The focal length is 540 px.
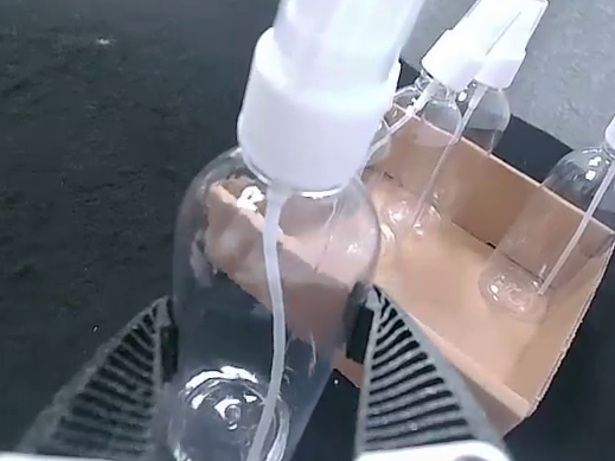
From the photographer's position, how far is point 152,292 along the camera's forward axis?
0.25 metres

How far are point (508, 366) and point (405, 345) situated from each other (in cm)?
18.4

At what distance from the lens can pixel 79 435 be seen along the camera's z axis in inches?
3.36

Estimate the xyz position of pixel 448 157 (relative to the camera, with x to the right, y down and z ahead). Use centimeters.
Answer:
(7.6, -4.0, 29.2)

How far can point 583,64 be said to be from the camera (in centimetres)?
50.8

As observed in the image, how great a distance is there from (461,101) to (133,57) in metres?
0.25

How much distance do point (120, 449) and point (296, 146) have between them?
0.187 feet

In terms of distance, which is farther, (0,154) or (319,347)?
(0,154)

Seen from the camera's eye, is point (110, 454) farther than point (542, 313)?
No

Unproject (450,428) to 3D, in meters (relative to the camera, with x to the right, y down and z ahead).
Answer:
(0.023, 0.032, 0.089)

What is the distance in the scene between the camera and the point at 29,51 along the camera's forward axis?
1.205ft

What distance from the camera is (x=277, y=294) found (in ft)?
0.35

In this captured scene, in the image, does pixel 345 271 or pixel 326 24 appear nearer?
pixel 326 24

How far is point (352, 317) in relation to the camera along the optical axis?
120 millimetres

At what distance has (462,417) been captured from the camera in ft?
0.29

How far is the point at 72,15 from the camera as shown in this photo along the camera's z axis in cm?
41.4

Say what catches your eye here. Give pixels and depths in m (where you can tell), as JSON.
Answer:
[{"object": "box", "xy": [531, 347]}, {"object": "bottle", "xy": [270, 300], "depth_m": 0.107}]

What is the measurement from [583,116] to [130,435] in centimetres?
54.6
